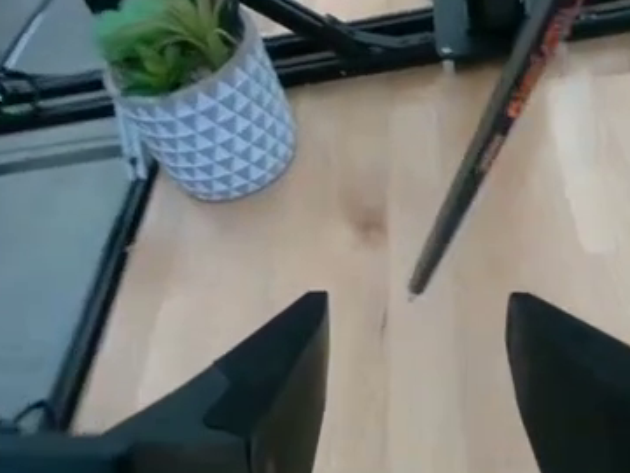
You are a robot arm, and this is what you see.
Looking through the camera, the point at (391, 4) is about 65.7 centimeters away.
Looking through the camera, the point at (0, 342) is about 162.3 centimeters away.
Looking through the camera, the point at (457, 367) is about 37.5 centimeters away.
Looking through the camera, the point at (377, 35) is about 57.2 centimeters away.
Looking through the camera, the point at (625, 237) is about 39.4 centimeters away.
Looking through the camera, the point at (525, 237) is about 41.8 centimeters away.
